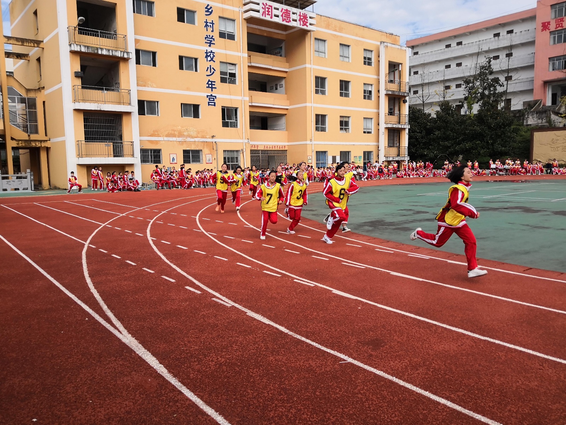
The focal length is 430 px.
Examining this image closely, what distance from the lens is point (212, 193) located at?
81.0 feet

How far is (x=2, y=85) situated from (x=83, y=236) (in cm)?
2032

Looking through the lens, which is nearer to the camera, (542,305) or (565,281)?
(542,305)

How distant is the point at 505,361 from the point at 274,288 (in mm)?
3287

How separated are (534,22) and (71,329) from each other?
61.7 metres

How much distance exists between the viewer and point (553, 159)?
4028 centimetres

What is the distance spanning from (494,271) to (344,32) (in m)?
35.0

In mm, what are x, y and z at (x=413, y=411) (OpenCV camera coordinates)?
(1001, 1532, 3330)

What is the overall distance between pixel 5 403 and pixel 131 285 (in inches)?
128

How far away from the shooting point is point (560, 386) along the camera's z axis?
11.9 ft

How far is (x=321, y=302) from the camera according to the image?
5859 mm

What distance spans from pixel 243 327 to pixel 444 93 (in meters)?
61.8

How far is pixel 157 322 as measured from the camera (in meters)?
5.20

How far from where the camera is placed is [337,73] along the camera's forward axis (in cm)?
3775

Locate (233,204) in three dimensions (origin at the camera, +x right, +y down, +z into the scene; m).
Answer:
(-2.11, -0.32, 18.41)

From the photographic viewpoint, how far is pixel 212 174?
30.2m

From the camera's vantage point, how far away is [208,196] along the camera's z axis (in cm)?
2255

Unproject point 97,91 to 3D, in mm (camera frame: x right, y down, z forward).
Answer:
(-11091, -7235, 25906)

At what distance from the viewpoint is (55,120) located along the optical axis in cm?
2691

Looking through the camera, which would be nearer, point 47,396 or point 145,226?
point 47,396

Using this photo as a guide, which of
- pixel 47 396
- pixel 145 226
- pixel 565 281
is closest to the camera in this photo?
pixel 47 396

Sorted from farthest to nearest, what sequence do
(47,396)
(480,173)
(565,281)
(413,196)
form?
(480,173) → (413,196) → (565,281) → (47,396)

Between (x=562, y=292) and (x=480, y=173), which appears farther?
(x=480, y=173)
